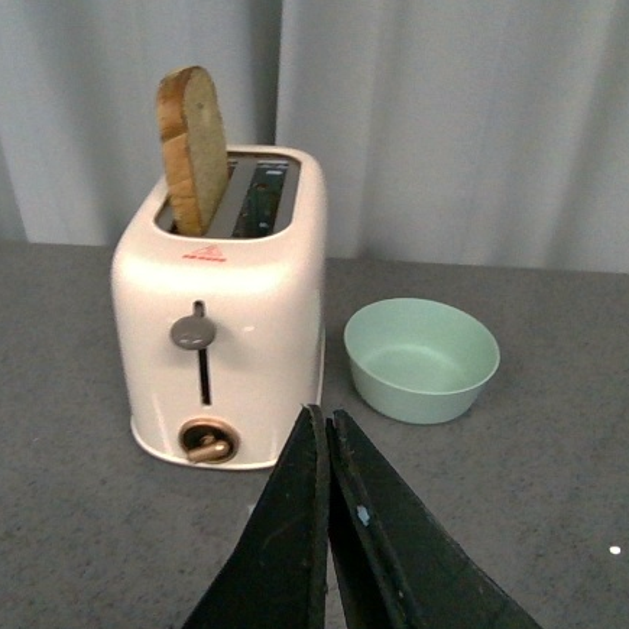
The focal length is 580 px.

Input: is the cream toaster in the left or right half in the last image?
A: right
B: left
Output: B: left
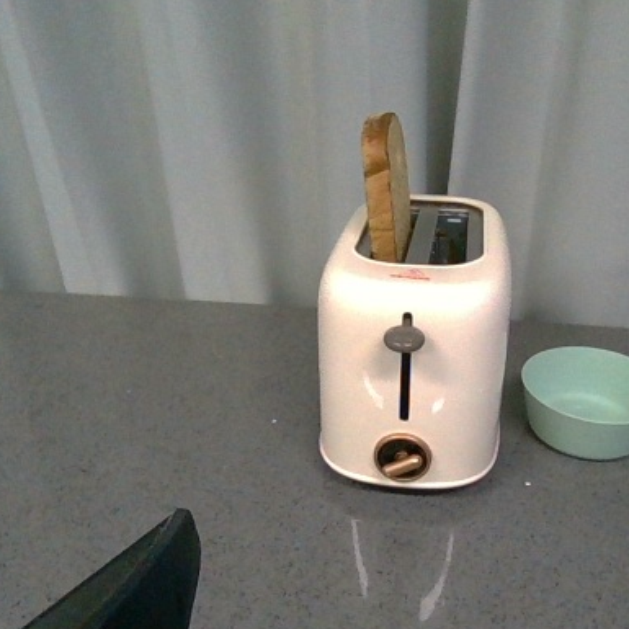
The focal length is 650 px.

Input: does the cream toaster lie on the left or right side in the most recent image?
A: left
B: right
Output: B: right
